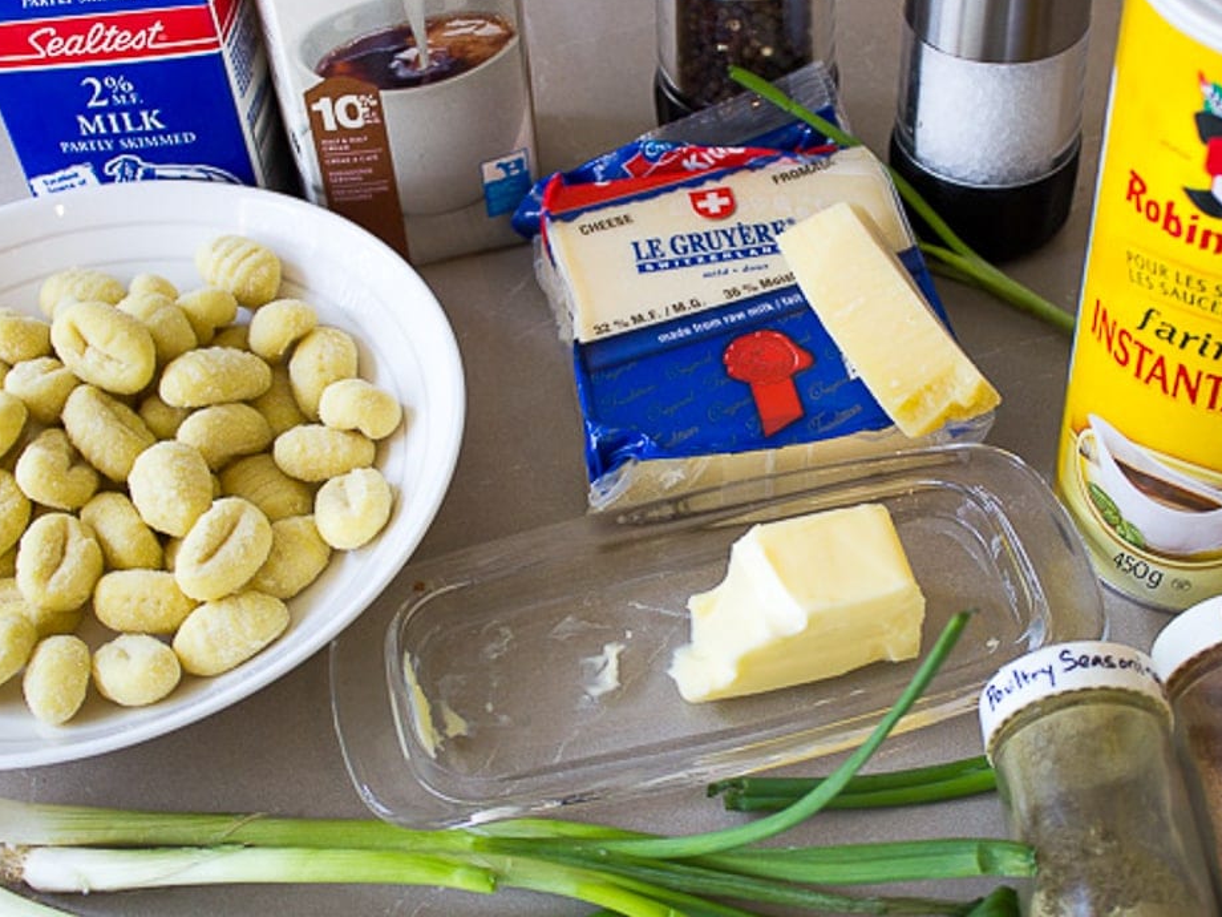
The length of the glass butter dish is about 7.3 inches.
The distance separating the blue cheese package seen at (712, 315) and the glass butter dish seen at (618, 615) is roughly 3.5 inches.
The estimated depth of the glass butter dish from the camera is 25.2 inches.
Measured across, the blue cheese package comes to 3.7 inches.
